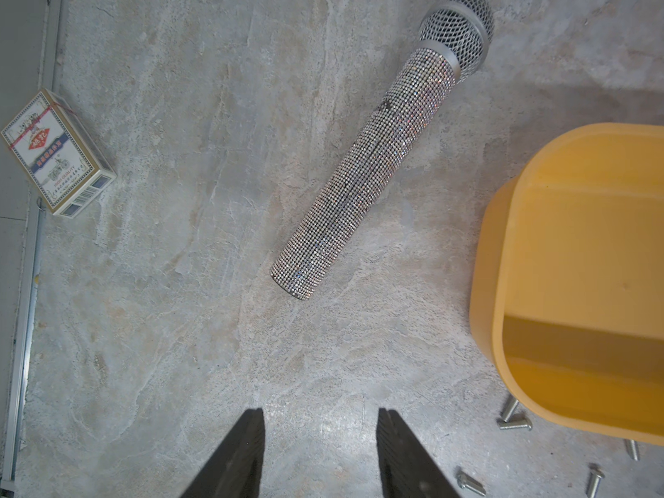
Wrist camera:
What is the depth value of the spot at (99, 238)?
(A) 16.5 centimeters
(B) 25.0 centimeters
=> B
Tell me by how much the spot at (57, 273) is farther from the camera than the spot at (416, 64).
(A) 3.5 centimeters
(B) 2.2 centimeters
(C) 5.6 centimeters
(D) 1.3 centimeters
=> C
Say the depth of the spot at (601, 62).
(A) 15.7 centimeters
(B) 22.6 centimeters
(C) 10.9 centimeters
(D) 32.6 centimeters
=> B
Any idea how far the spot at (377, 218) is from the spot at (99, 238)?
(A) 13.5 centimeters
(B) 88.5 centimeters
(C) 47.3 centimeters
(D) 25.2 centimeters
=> D
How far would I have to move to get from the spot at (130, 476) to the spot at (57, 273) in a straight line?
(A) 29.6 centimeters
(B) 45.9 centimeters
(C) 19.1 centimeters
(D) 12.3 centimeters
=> C
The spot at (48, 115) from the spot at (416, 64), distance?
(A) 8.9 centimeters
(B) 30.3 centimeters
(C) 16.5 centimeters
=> B
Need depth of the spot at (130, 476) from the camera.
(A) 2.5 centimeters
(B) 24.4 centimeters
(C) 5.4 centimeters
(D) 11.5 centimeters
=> B
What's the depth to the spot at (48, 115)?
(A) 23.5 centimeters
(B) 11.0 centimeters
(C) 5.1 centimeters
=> A
